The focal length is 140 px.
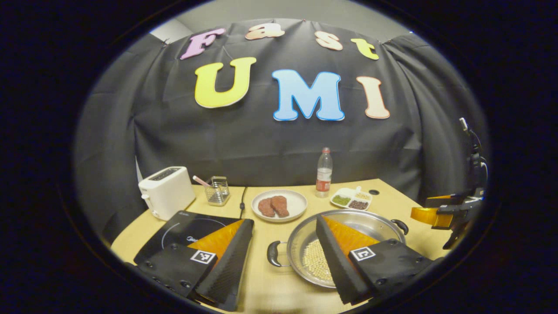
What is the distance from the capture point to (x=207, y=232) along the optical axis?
0.301 metres

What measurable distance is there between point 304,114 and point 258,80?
0.320m

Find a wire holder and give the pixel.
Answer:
(217, 191)

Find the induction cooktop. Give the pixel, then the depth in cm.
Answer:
(192, 226), 31.2 cm

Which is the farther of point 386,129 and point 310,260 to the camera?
point 386,129

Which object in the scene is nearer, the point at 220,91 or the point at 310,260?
the point at 310,260

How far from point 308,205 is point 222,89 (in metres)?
0.778

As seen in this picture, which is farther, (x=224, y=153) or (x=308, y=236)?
(x=224, y=153)

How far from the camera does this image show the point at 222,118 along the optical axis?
0.652 meters

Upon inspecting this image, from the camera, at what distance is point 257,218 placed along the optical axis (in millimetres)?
473

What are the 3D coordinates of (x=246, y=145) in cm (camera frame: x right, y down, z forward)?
(-16.3, -8.1, 69.7)

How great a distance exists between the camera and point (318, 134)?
0.692 m

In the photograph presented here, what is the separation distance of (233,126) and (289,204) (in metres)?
0.504

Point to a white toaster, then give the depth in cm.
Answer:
(166, 192), 37.8 cm

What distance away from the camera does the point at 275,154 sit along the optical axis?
71.3 cm

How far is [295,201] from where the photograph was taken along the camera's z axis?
0.564m

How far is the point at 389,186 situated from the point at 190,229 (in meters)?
0.947

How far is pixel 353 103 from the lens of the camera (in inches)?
25.57

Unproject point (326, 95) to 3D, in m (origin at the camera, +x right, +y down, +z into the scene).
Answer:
(0.258, -0.392, 0.646)

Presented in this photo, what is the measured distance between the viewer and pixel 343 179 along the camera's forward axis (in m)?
0.729
